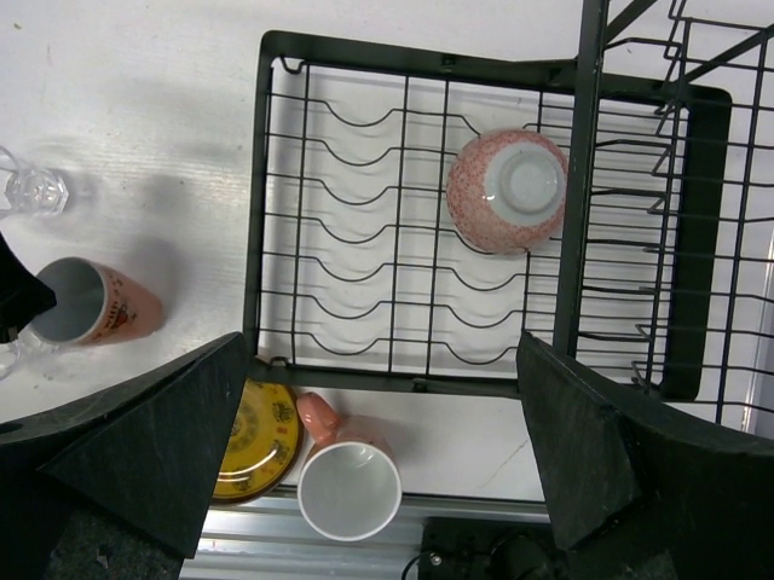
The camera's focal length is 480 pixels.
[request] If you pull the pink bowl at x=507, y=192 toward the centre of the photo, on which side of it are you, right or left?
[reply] Left
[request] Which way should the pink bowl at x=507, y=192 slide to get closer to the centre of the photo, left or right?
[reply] Left
